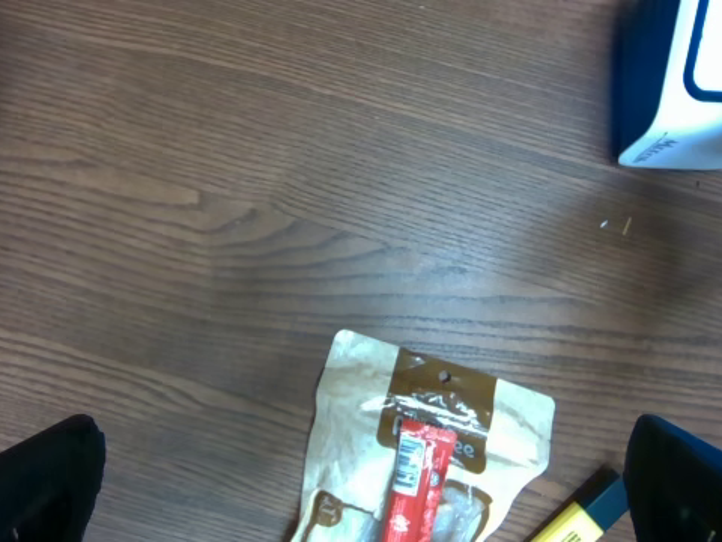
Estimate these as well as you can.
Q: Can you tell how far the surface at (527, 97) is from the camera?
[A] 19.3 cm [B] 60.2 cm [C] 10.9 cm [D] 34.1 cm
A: [D] 34.1 cm
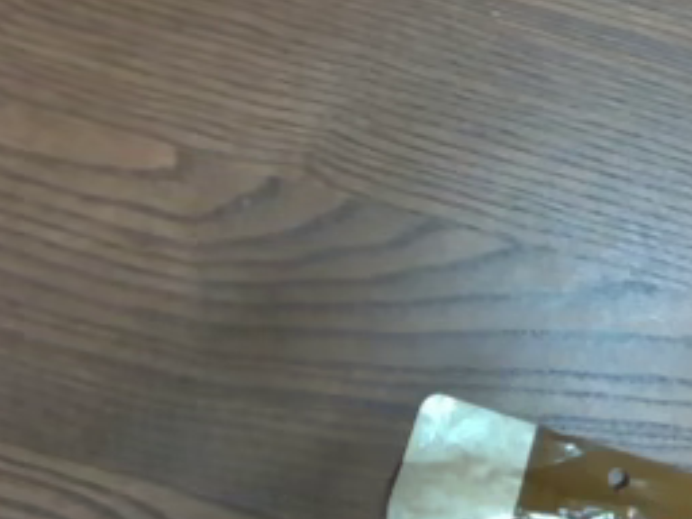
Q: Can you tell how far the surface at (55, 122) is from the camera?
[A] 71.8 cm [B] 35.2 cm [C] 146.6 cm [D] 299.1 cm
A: [B] 35.2 cm
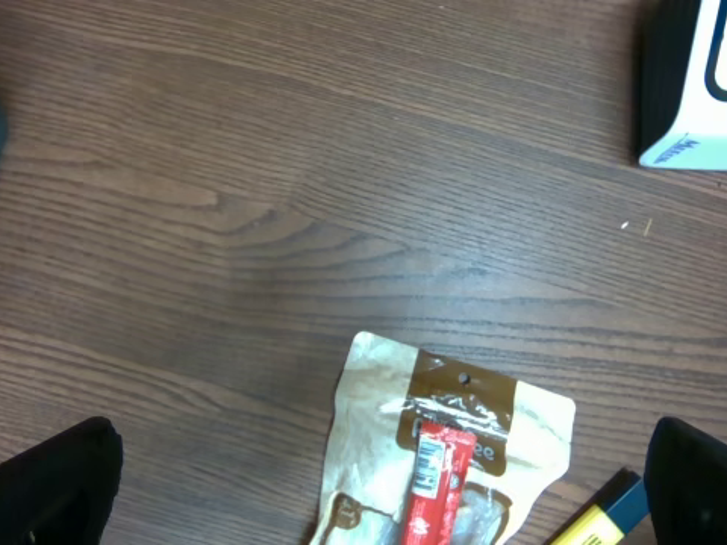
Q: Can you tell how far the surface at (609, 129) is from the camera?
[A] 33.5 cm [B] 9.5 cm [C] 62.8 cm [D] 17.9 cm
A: [A] 33.5 cm
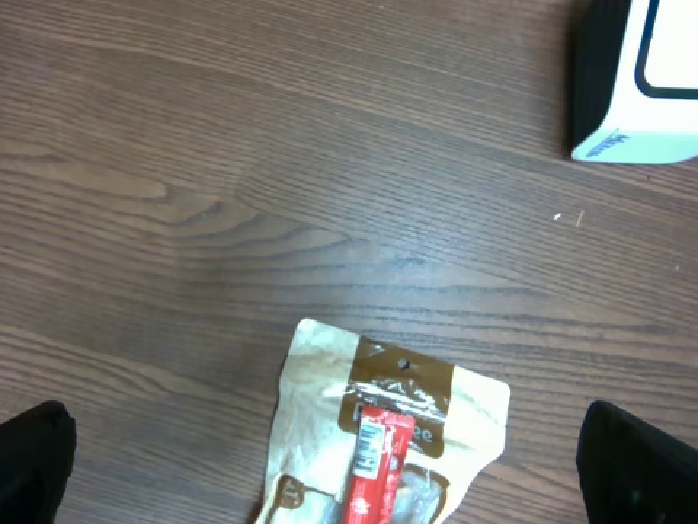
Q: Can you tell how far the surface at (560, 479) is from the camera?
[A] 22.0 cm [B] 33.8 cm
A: [B] 33.8 cm
